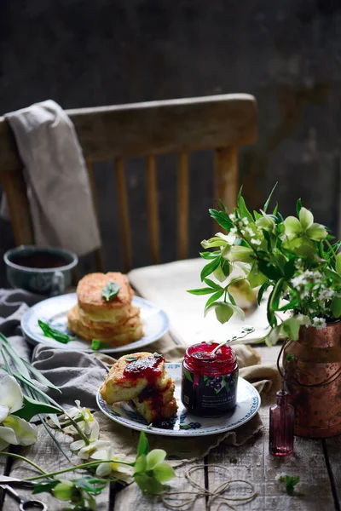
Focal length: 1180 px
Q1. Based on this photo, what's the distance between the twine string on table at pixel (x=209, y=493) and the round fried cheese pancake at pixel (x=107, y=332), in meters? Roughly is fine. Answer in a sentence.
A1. The distance of the twine string on table at pixel (x=209, y=493) from the round fried cheese pancake at pixel (x=107, y=332) is about 0.37 meters.

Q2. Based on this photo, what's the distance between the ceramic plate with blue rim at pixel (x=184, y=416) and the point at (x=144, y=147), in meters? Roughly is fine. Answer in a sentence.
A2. The distance of the ceramic plate with blue rim at pixel (x=184, y=416) from the point at (x=144, y=147) is about 0.69 meters.

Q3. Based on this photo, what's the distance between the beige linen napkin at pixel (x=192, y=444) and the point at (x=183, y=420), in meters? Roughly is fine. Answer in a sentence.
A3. The distance of the beige linen napkin at pixel (x=192, y=444) from the point at (x=183, y=420) is about 0.03 meters.

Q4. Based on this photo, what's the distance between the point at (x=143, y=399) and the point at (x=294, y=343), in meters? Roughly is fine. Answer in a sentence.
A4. The distance of the point at (x=143, y=399) from the point at (x=294, y=343) is about 0.18 meters.

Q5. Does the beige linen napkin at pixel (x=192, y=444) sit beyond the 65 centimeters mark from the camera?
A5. yes

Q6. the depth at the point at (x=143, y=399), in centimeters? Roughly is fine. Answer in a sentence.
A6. The depth of the point at (x=143, y=399) is 134 centimeters.

